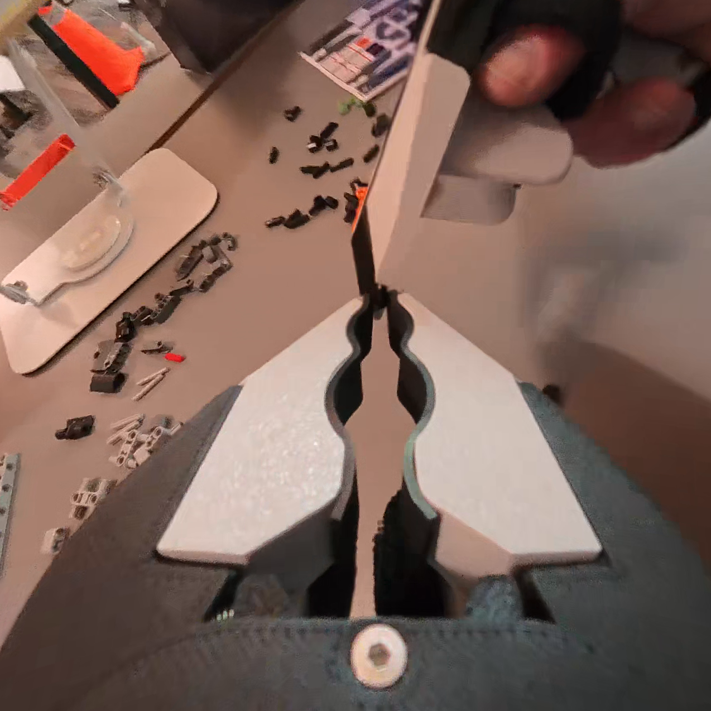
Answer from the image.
extra camera distance the sticker sheet near <363, 52> compared to the grey table near <687, 272>:
20.9 centimeters
extra camera distance the surface at <234, 82> compared to the surface at <505, 354>:
26.8 centimeters
extra camera distance the surface at <148, 264> compared to the surface at <641, 251>:
16.7 centimeters
extra camera distance the surface at <48, 187> compared to the surface at <167, 198>:
13.1 centimeters
measured depth of the surface at <145, 427>:
30.2 centimeters
est. distance the grey table near <687, 272> to the surface at <505, 354>:
9.3 centimeters
measured distance the sticker sheet near <363, 52> to the surface at <48, 187>:
40.6 centimeters
the surface at <167, 198> ↔ the surface at <641, 251> distance:
39.0 centimeters
